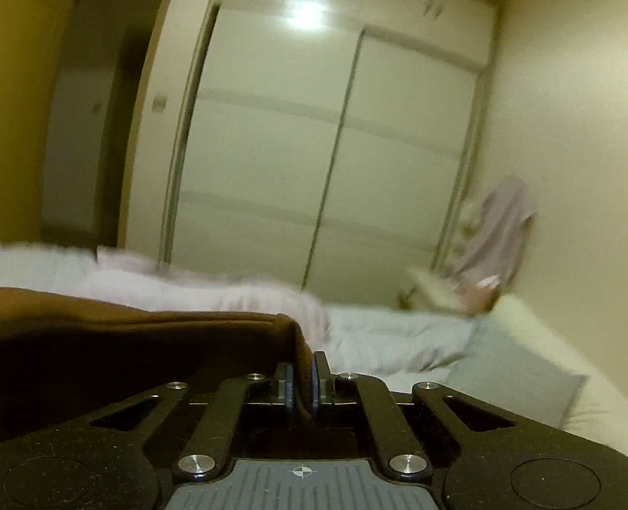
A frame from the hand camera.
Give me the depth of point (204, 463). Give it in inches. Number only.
2.1

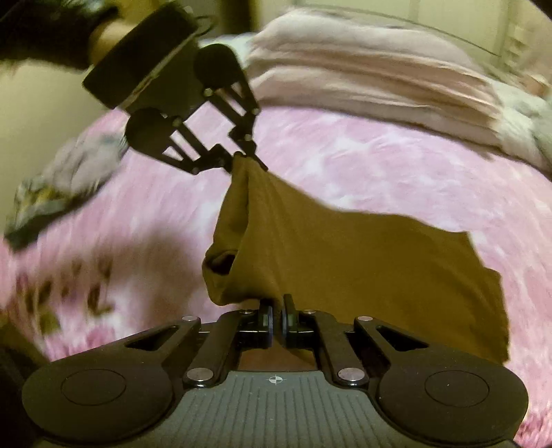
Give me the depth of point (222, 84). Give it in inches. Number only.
7.8

